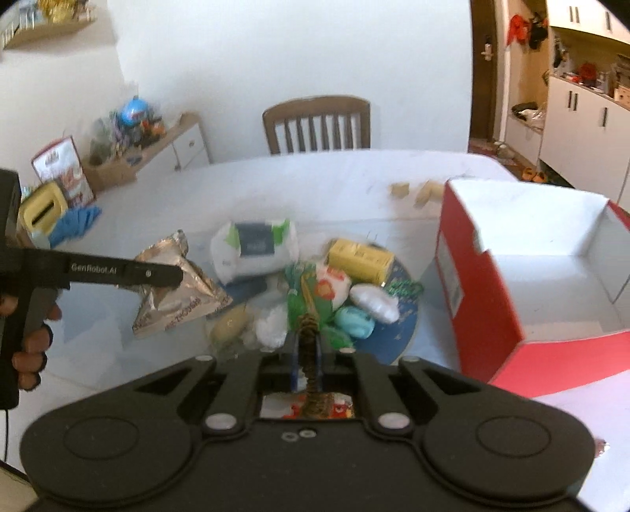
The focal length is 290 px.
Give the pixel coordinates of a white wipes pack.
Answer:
[254,252]

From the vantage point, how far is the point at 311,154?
2.117ft

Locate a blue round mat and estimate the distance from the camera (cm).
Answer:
(398, 327), 28.8 cm

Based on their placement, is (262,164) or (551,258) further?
(262,164)

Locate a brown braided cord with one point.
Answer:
(309, 355)

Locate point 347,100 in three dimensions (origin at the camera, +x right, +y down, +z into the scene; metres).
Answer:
(0.159, -0.694, 1.059)

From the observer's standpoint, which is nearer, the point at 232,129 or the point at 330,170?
the point at 330,170

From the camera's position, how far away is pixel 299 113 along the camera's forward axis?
1.111m

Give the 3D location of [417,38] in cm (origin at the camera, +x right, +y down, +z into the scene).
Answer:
(46.3, -98.5, 90.0)

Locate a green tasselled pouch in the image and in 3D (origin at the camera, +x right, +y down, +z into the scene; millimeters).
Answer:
[315, 292], at (6, 22, 288)

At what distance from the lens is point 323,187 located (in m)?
0.524

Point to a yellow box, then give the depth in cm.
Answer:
(360, 258), 32.3 cm

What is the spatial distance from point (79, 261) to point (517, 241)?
0.460 m

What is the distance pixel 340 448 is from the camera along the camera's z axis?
5.0cm

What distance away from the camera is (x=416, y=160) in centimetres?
57.5

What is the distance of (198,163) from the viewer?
1209mm

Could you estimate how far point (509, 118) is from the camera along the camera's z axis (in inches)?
84.74

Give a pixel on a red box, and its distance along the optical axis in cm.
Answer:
(480, 295), 20.8 cm

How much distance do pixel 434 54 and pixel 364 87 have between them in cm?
36.9

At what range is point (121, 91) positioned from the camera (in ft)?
3.284

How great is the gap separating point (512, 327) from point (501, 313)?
0.019m

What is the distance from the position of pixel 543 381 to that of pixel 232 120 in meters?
1.412

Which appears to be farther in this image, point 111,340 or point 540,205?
point 111,340
